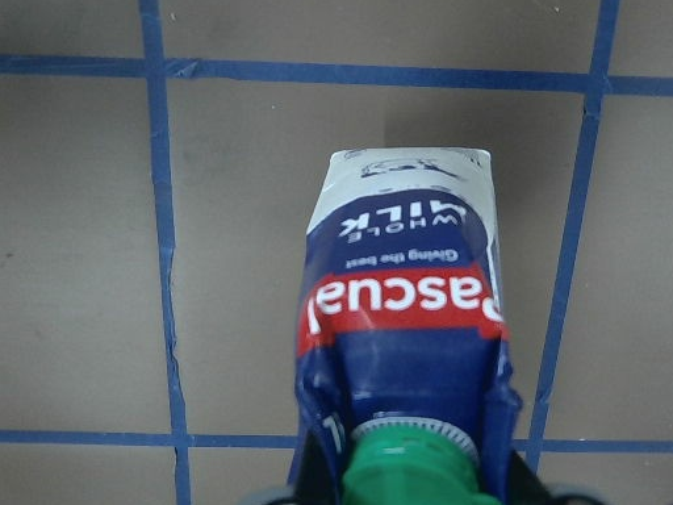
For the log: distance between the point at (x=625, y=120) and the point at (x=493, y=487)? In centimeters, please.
26.3cm
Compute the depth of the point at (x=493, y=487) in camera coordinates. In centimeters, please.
13.4cm
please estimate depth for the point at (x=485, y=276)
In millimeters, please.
156mm
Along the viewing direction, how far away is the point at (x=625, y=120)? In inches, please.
13.0in
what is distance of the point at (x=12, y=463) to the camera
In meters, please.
0.421m
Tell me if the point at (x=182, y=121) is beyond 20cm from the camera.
yes
